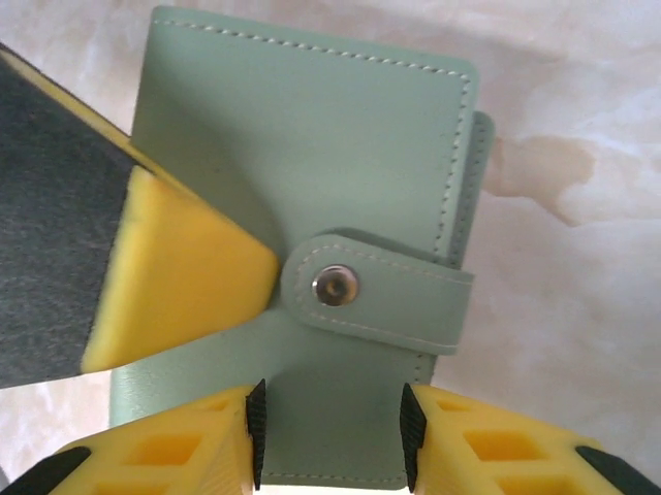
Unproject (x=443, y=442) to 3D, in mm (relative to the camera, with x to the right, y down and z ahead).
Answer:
(18, 30, 64)

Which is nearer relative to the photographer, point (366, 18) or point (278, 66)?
point (278, 66)

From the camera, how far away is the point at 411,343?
9.2cm

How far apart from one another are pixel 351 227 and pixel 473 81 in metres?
0.042

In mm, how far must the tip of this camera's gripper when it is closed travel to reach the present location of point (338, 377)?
6

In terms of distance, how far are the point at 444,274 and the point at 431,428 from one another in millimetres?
34

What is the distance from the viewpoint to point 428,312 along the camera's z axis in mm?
91

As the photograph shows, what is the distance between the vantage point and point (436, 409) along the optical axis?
0.075m

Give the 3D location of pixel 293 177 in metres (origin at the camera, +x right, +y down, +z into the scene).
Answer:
(-0.008, -0.016, 0.088)

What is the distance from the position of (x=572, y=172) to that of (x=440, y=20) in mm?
82

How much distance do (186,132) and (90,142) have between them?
2.5 centimetres

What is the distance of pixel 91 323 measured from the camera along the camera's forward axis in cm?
6.6

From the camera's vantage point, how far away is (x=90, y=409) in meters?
0.213

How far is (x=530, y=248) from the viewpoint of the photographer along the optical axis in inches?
5.48

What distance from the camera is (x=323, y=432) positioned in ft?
0.321

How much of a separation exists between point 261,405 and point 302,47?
0.254ft

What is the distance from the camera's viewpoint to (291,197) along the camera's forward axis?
89mm

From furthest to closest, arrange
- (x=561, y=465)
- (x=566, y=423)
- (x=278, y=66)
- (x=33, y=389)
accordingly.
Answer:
(x=33, y=389)
(x=566, y=423)
(x=278, y=66)
(x=561, y=465)

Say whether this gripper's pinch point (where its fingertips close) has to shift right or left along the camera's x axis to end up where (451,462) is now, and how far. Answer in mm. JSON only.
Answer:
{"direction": "right", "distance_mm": 17}

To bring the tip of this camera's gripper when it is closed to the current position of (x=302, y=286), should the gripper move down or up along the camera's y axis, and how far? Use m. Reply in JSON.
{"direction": "up", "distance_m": 0.028}

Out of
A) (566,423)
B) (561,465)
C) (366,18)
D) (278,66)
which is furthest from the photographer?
(366,18)

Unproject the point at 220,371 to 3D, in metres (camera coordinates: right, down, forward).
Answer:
(-0.026, 0.028, 0.094)

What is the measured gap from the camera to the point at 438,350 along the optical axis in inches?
3.66

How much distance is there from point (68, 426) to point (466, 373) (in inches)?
8.32

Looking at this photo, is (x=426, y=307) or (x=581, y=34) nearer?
(x=426, y=307)

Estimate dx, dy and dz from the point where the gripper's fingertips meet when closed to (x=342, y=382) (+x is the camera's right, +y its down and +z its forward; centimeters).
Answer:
(0.2, -0.5, 0.3)

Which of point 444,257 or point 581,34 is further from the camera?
point 581,34
